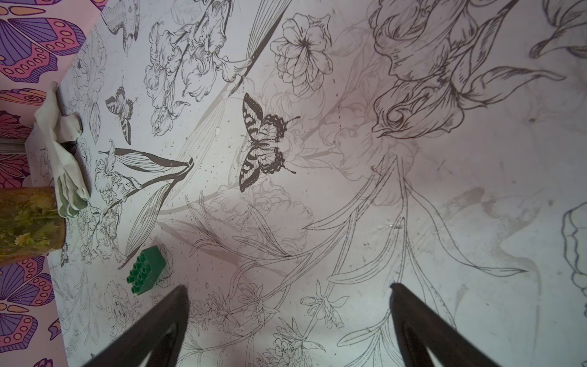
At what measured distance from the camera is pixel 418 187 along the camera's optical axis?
142mm

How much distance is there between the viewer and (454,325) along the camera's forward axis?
0.453ft

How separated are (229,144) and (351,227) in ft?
0.472

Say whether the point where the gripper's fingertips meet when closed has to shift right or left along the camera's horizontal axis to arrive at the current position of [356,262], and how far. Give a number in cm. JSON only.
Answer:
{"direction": "right", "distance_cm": 5.4}

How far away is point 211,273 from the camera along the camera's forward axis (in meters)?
0.248

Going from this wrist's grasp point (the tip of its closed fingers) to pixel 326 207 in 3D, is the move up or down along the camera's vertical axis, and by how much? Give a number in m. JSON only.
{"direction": "up", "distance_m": 0.029}

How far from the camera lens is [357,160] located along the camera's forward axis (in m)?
0.159

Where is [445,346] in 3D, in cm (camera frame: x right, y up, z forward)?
(4.8, -4.7, 6.3)

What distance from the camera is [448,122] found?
0.132m

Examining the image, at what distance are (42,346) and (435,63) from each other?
100.6cm

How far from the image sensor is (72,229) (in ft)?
1.480

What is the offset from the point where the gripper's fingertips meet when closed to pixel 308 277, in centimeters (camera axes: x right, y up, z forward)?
(1.8, -3.2, 9.2)

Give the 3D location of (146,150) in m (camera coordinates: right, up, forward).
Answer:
(-0.201, 0.039, 0.293)

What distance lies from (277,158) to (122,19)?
324mm

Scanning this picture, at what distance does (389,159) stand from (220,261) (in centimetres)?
20.4

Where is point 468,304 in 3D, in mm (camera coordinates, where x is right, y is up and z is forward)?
(117, -75, 133)

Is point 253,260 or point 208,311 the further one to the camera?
point 208,311

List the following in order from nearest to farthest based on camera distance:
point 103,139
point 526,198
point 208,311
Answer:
point 526,198, point 208,311, point 103,139

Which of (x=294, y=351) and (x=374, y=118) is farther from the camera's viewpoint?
(x=294, y=351)

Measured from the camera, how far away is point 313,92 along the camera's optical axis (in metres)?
0.172

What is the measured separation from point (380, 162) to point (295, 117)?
7.9 centimetres

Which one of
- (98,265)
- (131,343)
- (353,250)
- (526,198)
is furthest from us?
(98,265)

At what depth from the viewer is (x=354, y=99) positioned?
157 mm

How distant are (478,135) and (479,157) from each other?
0.48 inches

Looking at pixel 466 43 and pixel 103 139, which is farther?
pixel 103 139

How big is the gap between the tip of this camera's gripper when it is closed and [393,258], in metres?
0.096

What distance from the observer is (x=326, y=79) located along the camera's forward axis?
16.6 centimetres
